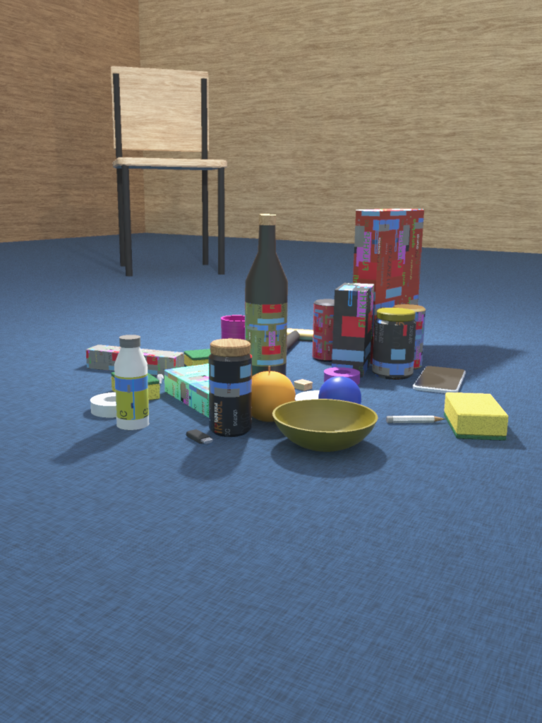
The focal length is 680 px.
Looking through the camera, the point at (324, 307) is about 1.38 metres away.
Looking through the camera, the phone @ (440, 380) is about 1.25 metres away.
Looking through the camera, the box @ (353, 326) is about 1.27 metres away.
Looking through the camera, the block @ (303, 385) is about 1.20 metres away.
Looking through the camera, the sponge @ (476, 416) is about 0.97 metres away.
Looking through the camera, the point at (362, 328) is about 1.27 metres away.
